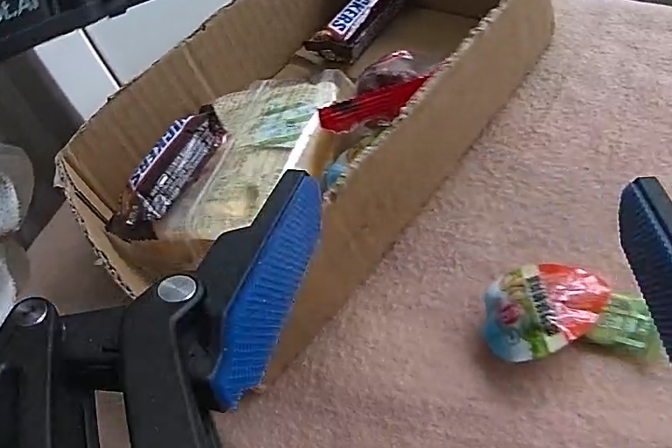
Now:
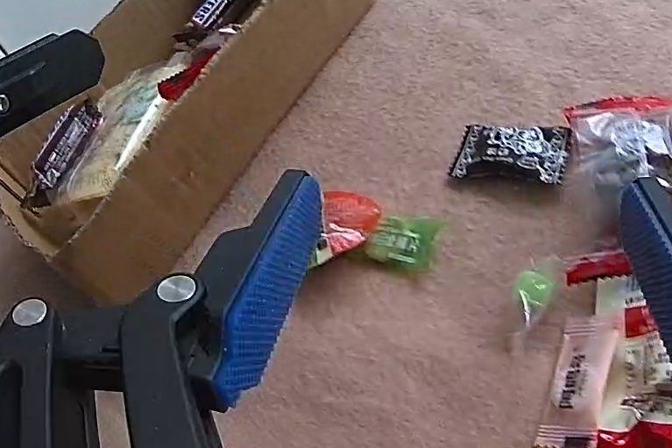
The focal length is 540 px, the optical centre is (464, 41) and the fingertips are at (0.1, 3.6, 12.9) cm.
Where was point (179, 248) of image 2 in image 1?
[330, 311]
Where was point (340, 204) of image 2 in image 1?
[562, 281]
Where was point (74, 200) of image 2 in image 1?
[194, 239]
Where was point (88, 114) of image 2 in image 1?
[210, 130]
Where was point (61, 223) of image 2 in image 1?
[165, 259]
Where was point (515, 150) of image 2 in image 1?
out of view
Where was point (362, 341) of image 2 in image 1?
[586, 433]
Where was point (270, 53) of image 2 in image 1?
[466, 91]
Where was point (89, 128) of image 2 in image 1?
[211, 148]
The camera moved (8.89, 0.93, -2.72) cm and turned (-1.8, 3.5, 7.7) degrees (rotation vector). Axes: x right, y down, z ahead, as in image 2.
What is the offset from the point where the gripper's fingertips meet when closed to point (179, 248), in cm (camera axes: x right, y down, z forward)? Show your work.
Match in image 1: (330, 311)
Lens distortion: too large to triangulate
Estimated depth ≈ 22.4 cm
Right of the camera ≈ -14.0 cm
Down from the camera ≈ 10.2 cm
Offset = (right, down, depth) − fingertips = (-14.0, 10.2, 22.4) − (0.1, 3.6, 12.9) = (-14.1, 6.6, 9.5) cm
Between the fingers? no
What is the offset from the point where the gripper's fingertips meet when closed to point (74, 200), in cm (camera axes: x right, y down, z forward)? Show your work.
Match in image 1: (194, 239)
Lens distortion: too large to triangulate
Estimated depth ≈ 21.6 cm
Right of the camera ≈ -20.2 cm
Down from the camera ≈ 8.2 cm
Offset = (right, down, depth) − fingertips = (-20.2, 8.2, 21.6) − (0.1, 3.6, 12.9) = (-20.3, 4.6, 8.7) cm
Between the fingers? no
